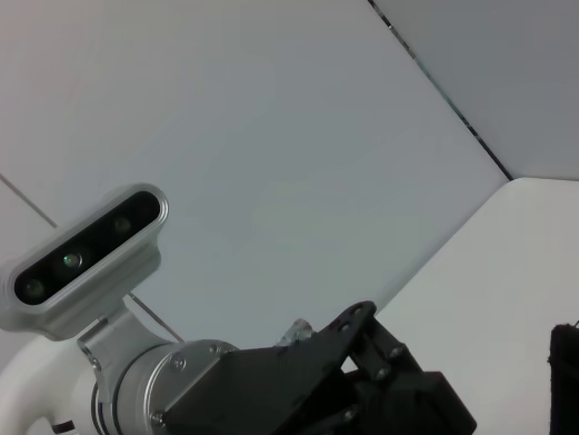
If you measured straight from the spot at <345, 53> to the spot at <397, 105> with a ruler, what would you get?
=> roughly 0.084 meters
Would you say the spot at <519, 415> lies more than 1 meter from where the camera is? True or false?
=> false
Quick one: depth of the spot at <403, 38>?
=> roughly 0.755 meters
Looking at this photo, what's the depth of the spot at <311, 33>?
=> roughly 0.729 meters
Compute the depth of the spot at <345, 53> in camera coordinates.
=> roughly 0.742 meters
